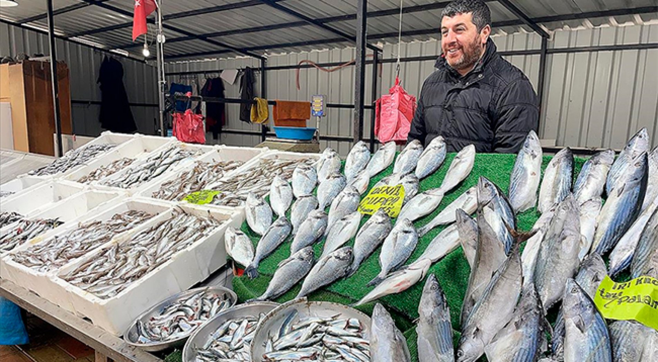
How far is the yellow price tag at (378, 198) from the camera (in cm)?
192.9
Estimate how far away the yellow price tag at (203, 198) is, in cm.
257.6
